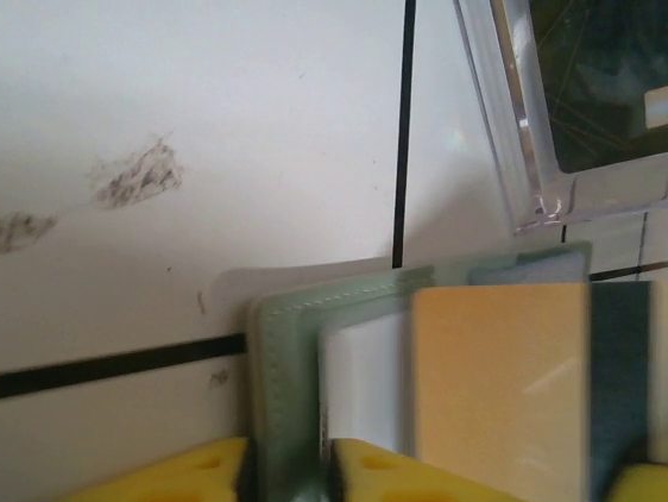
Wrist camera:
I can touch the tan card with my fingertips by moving 4.6 cm to the right, 0.2 cm up and 1.4 cm forward.
